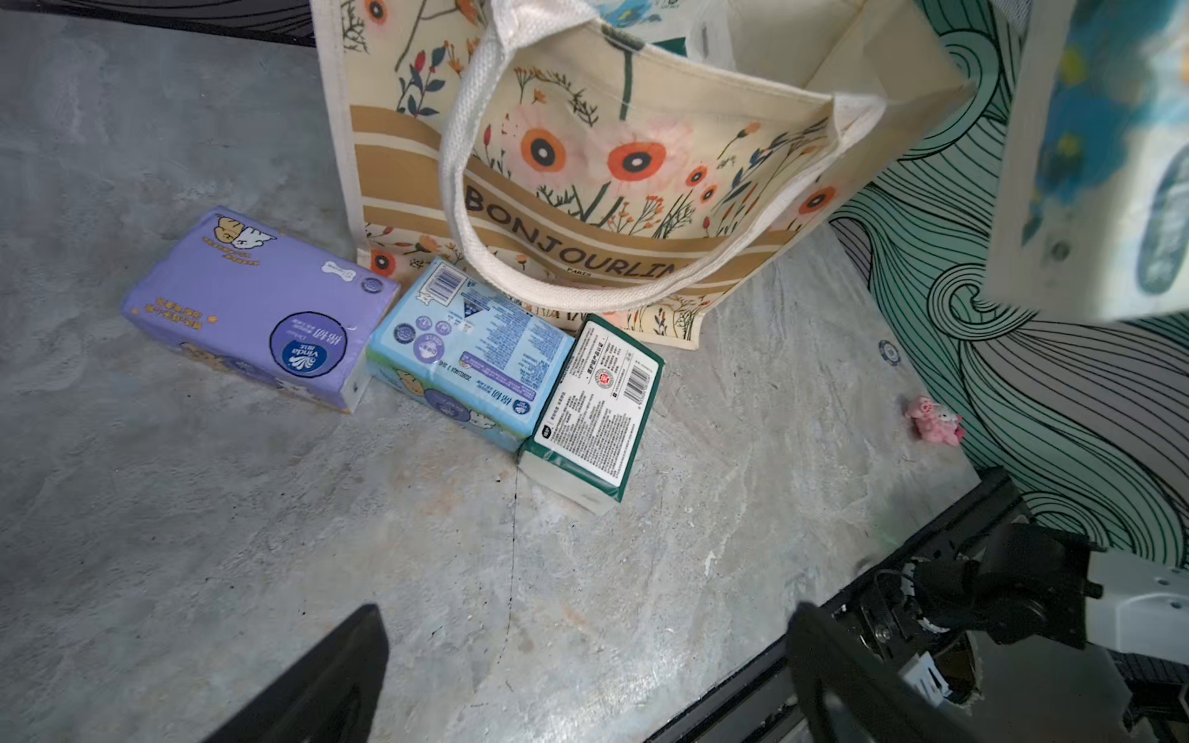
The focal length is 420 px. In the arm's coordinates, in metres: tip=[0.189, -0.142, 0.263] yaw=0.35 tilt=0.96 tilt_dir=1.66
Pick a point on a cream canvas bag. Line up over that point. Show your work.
Cream canvas bag: pixel (411, 147)
Going straight down, the gripper lands at: (467, 598)
Offset right in the picture ≈ -0.077 m
Offset up in the picture ≈ 0.240 m
Picture right, in the arm's axes = (cos(yaw), sin(yaw)) = (cos(0.35), sin(0.35)) = (0.939, 0.343)
Picture up, in the arm's axes = (-sin(yaw), cos(yaw)) = (-0.343, 0.939)
Move = offset right * picture right + offset up * picture up = -0.077 * (0.939, 0.343) + 0.240 * (-0.343, 0.939) = (-0.155, 0.199) m
Target = tip + move = (0.189, -0.142) + (-0.155, 0.199) = (0.034, 0.057) m
Distance to move = sqrt((-0.155)^2 + 0.199^2) = 0.252 m
Lined up before the move (within 0.02 m)? 0.252 >= 0.02, so no
